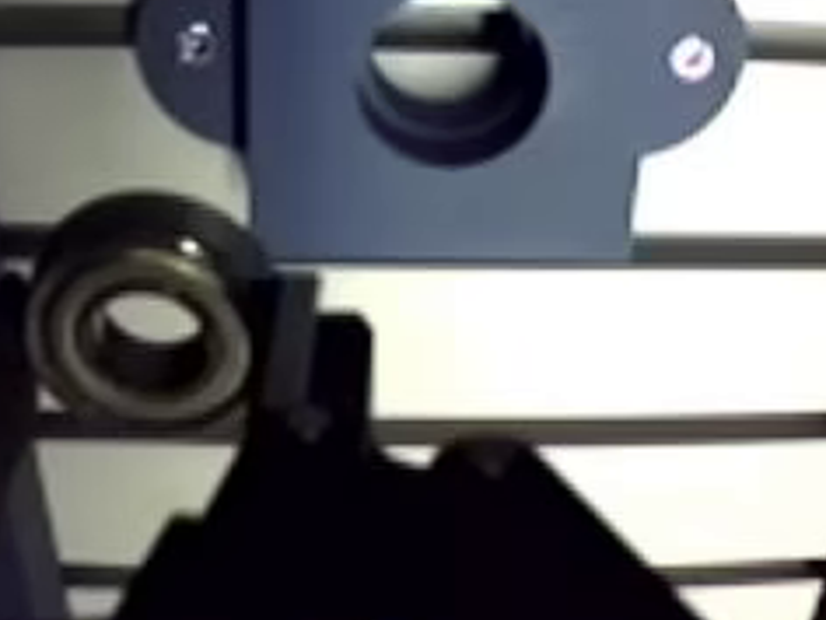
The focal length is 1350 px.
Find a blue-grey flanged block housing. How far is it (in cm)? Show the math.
Position in the image: (491, 173)
Edges: (141, 51), (739, 60)
Span in the image = sqrt((739 - 141)^2 + (60 - 51)^2) = 598 px
True span: about 11.6 cm
Distance from the camera = focal length * true span / span in the image = 1350 * 11.6 / 598 = 26.2 cm
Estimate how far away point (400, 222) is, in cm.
25.5
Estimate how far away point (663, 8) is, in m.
0.25
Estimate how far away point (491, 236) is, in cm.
25.8
